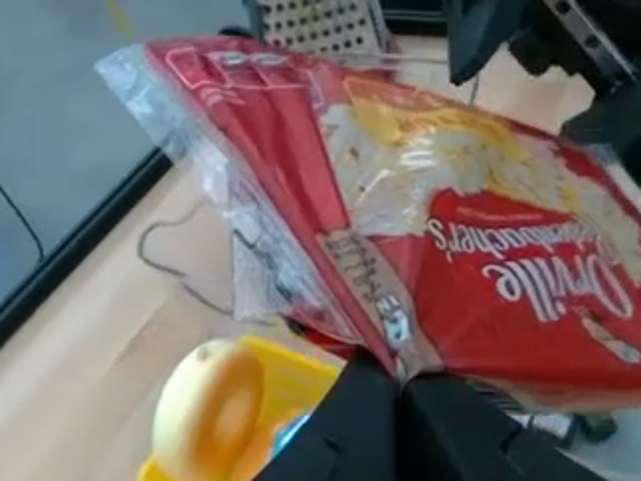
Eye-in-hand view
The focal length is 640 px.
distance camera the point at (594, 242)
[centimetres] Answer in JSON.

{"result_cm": 14.2}

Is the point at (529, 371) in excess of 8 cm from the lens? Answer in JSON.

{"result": true}

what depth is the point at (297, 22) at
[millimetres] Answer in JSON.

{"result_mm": 636}

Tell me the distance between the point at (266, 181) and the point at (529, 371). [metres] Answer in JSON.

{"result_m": 0.058}

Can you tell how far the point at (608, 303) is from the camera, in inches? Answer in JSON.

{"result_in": 5.2}

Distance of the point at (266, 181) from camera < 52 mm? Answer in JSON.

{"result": false}

